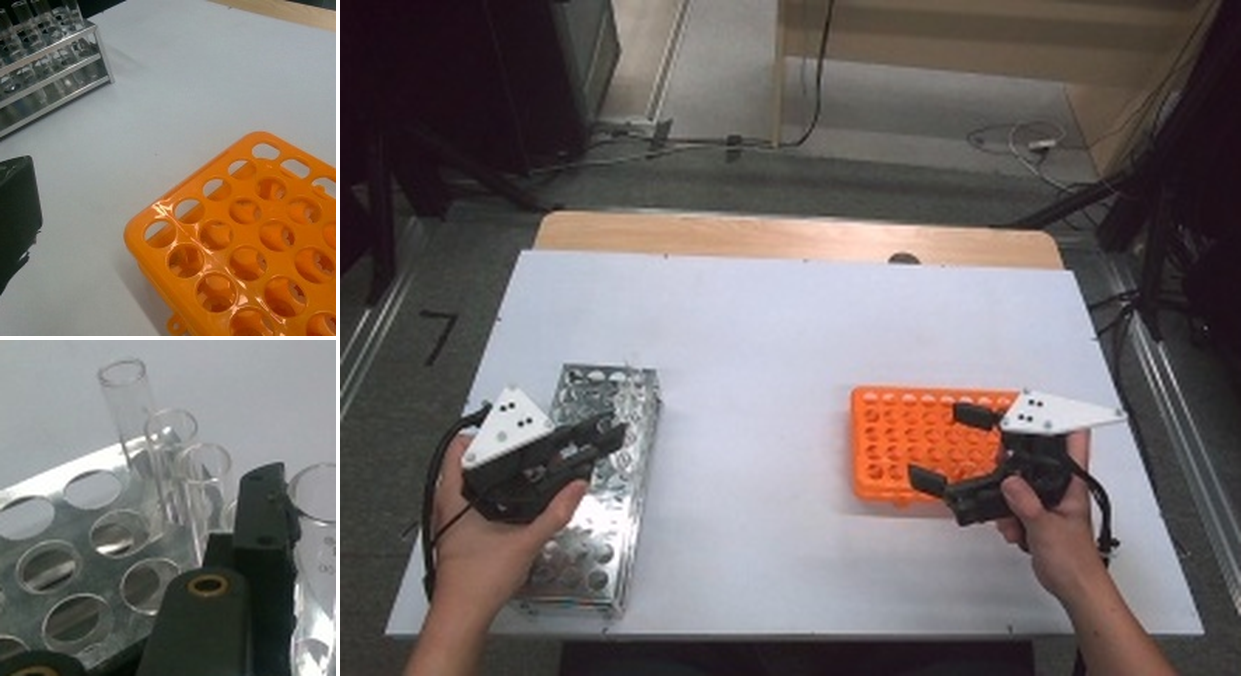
**What's the distance from my viewpoint to the metal rack at pixel x=24, y=571 in inches?**
6.6

**If you measured straight from point x=154, y=608 to the metal rack at pixel x=24, y=571 with a ruler, what would you get in inches?**
1.7

**Tell me how far into the scene point x=83, y=590 sits, measured from the camera. [inches]**
6.3

**Let me know the depth of point x=128, y=400. [inches]**
6.6

**Guess how far point x=325, y=352 is from the lens. [inches]**
14.2

**I'd like the distance from the camera to point x=83, y=494. [inches]**
7.4

**Camera-to-point x=116, y=594 range in inches?**
6.2

**What distance is there between point x=128, y=400 and point x=116, y=594 in inches?**
2.4

